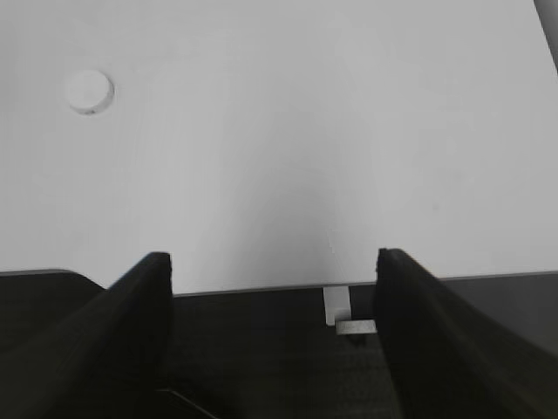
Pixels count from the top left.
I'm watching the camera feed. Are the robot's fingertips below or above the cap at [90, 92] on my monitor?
below
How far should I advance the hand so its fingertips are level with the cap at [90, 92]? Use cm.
26.5
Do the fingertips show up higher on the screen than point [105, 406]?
yes
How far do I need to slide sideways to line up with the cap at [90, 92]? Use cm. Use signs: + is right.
-15.0
